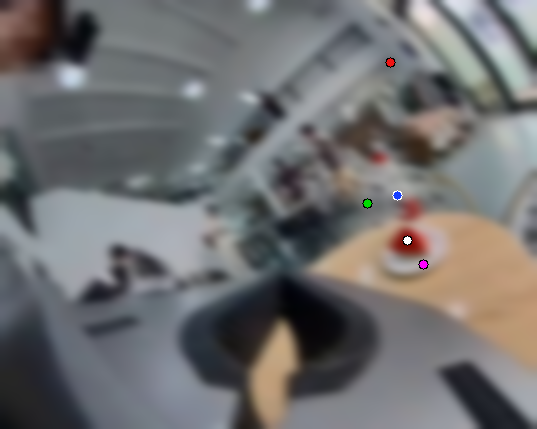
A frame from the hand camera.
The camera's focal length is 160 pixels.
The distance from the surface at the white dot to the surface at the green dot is 1.6 feet.
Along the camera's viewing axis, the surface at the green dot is 2.3 feet out.
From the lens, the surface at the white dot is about 0.9 feet away.
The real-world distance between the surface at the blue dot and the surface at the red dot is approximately 15.0 feet.
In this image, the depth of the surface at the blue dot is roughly 1.1 feet.
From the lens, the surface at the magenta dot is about 0.8 feet away.
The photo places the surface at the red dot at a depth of 7.2 feet.
